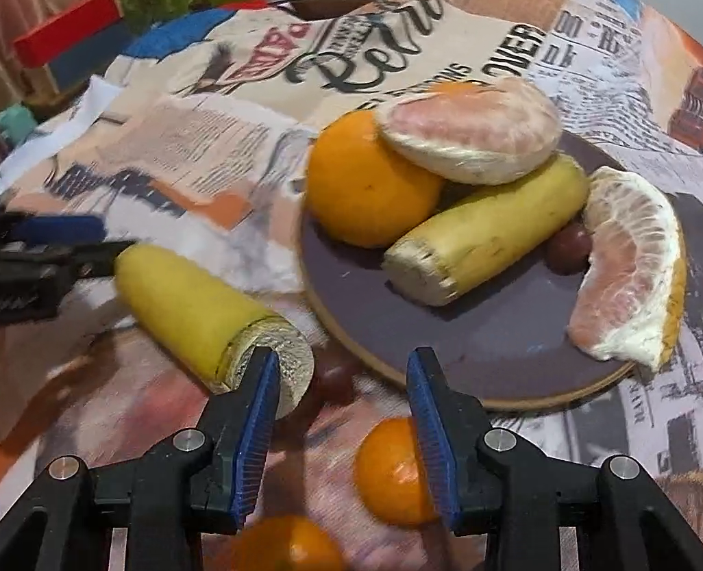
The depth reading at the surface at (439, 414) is four inches.
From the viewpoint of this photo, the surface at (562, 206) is seven inches away.
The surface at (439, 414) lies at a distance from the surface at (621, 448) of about four inches.
